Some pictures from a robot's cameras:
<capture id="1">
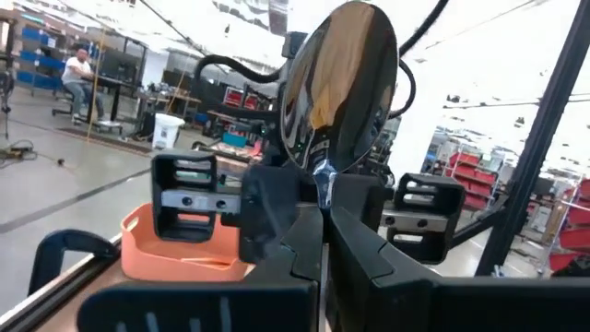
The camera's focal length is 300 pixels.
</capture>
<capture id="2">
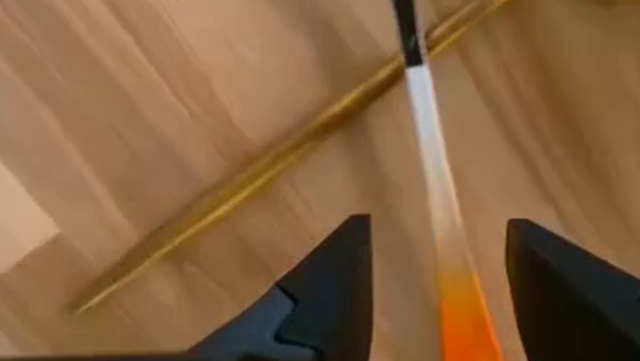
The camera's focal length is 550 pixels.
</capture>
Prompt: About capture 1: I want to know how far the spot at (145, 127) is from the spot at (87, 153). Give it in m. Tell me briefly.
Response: About 1.40 m apart.

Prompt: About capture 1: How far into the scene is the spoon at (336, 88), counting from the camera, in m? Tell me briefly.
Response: Maybe 0.11 m.

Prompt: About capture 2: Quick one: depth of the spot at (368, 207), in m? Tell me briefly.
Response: Around 0.13 m.

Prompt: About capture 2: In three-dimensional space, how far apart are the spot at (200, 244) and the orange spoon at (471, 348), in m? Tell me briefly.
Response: My estimate is 0.07 m.

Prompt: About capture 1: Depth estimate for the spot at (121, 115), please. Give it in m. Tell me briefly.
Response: Roughly 5.23 m.

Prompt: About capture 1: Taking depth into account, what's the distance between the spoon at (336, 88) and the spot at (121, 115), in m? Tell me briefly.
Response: 6.06 m or so.

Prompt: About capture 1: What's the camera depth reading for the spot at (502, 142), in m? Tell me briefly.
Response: Roughly 4.93 m.

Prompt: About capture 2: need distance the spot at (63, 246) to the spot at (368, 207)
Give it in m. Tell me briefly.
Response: The distance is about 0.07 m.

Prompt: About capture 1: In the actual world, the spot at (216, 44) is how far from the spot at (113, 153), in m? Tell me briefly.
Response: 2.43 m

